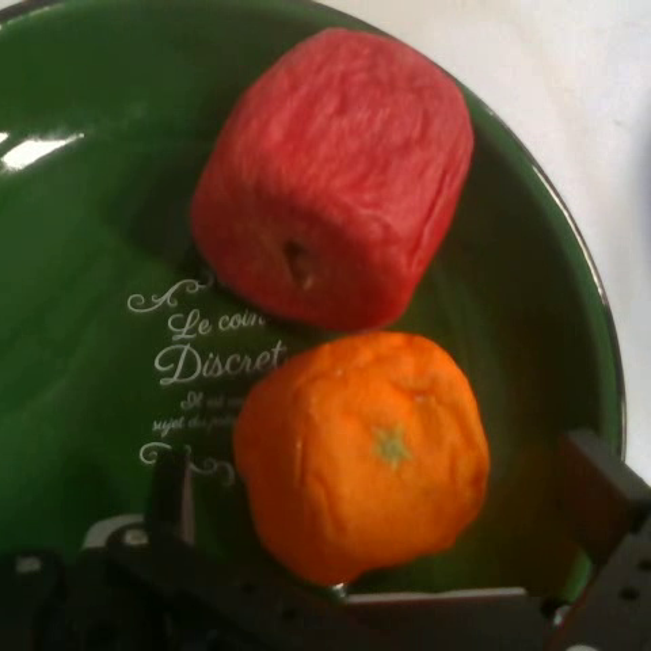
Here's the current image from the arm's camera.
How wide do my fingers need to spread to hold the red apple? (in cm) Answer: 6.2cm.
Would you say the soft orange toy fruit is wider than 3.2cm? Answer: Yes.
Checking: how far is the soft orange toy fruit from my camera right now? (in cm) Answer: 19.0cm.
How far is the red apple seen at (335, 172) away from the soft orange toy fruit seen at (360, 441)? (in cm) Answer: 6.4cm.
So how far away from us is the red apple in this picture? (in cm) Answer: 19.5cm.
